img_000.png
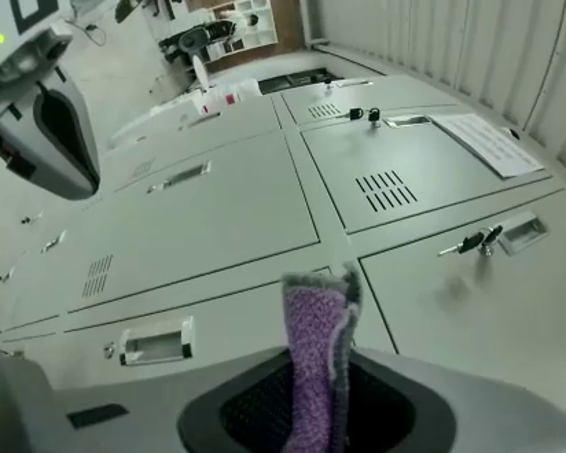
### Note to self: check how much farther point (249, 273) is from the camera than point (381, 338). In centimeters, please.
7.1 cm

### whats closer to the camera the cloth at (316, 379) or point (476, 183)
the cloth at (316, 379)

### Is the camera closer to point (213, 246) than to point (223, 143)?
yes

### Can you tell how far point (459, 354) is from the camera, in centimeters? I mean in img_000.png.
11.3 cm

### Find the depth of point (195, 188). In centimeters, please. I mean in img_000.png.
34.1 cm

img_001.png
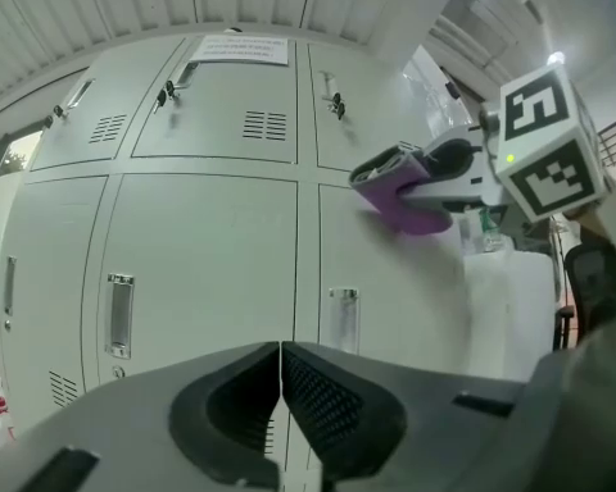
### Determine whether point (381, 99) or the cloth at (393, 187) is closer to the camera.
the cloth at (393, 187)

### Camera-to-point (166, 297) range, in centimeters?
18.7 cm

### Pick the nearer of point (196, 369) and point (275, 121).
point (196, 369)

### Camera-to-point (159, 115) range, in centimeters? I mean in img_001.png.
23.0 cm

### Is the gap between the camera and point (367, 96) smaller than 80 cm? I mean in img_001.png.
yes

